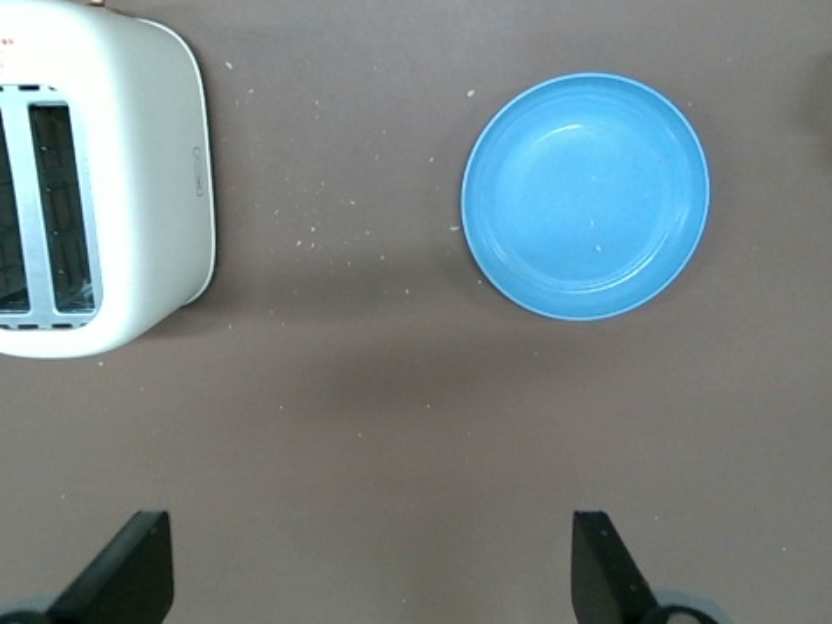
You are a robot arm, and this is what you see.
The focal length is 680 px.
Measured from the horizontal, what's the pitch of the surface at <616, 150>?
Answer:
3°
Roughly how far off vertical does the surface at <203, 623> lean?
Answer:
90°
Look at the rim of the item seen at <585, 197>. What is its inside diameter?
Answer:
18.6 cm
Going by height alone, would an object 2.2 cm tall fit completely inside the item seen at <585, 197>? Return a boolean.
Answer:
False
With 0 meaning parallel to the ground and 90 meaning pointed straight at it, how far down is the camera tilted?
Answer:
74°
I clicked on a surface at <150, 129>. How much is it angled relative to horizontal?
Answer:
87°
